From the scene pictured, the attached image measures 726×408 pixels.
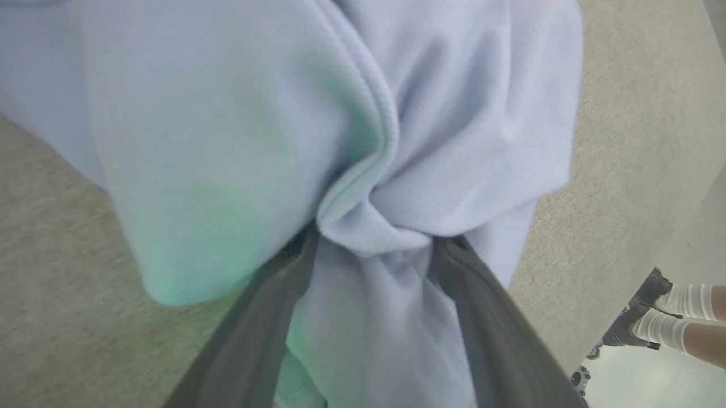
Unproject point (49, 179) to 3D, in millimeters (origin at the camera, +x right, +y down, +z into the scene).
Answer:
(-99, -5, 85)

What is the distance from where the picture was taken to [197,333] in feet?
0.310

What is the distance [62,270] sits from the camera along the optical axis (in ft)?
0.275

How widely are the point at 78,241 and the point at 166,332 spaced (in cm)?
4.0

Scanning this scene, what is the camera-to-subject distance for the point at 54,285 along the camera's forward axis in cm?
8.3

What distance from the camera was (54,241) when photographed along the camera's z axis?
0.084 m

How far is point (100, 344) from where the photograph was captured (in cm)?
8.5

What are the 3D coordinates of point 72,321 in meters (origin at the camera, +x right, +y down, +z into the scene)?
(-0.091, 0.040, 0.083)

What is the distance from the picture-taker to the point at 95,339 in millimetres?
85

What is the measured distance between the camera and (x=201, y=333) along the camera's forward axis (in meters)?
0.095

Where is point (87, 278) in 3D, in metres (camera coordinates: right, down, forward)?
(-0.087, 0.027, 0.086)

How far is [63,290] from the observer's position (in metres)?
0.083

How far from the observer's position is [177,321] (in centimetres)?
9.3
